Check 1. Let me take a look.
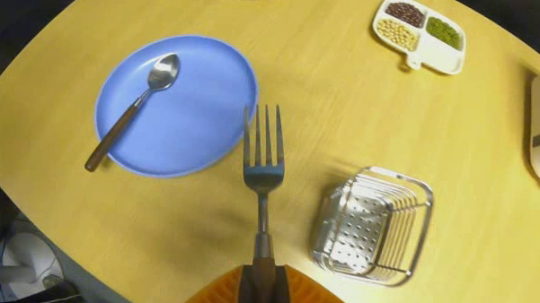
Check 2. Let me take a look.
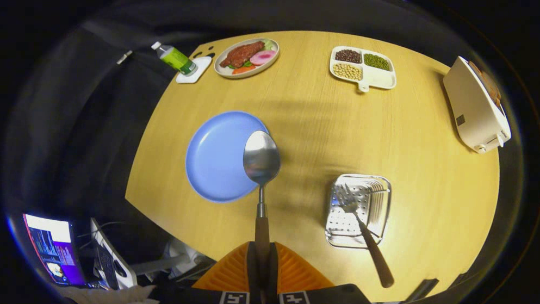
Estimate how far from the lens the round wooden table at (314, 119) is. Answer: 34.7 centimetres
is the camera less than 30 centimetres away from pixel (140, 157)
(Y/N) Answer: N
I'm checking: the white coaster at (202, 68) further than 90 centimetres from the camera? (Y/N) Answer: N
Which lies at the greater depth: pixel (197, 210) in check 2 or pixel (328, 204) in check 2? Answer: pixel (197, 210) in check 2
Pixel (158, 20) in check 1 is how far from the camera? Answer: 41.0 centimetres
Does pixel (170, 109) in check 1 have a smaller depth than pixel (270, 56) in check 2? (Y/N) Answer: Y
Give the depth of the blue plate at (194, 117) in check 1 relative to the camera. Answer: 33.7 centimetres
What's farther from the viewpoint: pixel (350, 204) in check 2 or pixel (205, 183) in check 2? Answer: pixel (205, 183) in check 2
